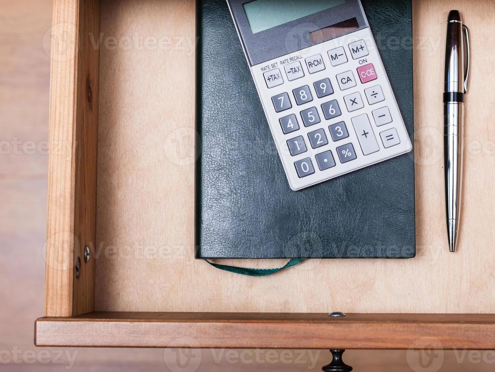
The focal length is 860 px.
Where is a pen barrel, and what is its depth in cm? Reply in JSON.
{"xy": [452, 158], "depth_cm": 49.1}
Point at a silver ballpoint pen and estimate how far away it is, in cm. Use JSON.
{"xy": [455, 119], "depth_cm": 49.3}
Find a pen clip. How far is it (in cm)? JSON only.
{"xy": [466, 59], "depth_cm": 50.1}
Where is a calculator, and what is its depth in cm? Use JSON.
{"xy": [318, 77], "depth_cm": 49.2}
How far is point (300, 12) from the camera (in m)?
0.496
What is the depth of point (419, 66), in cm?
50.5
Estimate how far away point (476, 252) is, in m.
0.491
